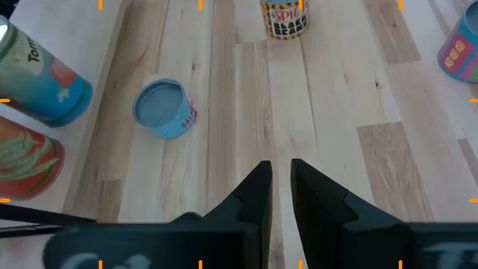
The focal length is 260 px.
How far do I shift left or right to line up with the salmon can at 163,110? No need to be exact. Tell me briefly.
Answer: Approximately 12 centimeters to the left.
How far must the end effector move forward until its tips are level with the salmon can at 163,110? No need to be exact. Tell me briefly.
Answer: About 20 centimeters, forward only.
